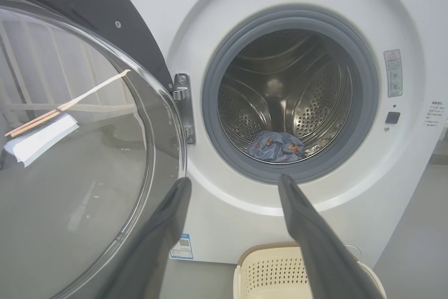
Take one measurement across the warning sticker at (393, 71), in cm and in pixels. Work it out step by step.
Actual size ≈ 8.0 cm
Endpoints: (391, 50), (396, 96)
Size in the image = √((396 − 391)² + (96 − 50)²) = 46 px
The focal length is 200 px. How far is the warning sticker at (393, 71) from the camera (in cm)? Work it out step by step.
Depth = focal length × actual size / size in the image = 200 × 8.0 / 46 = 34.8 cm
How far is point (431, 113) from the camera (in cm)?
34.4
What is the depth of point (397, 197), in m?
0.421
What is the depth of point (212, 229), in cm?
50.1
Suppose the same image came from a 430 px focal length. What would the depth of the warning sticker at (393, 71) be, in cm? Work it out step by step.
Depth = focal length × actual size / size in the image = 430 × 8.0 / 46 = 74.8 cm
